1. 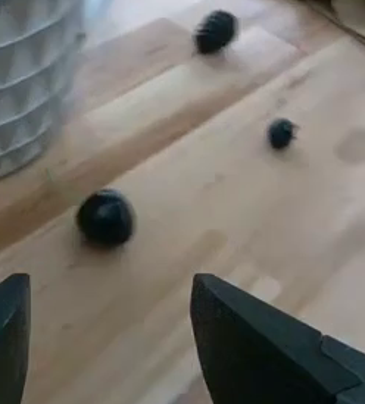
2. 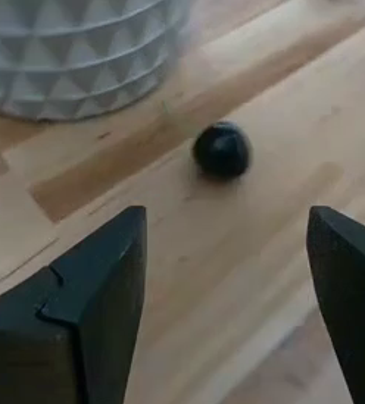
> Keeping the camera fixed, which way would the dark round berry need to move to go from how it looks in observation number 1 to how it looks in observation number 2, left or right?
right
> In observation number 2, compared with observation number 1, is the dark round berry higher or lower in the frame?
higher
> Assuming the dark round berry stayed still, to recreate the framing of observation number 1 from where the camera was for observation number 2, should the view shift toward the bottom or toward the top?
toward the top
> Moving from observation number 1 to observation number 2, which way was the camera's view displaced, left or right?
left
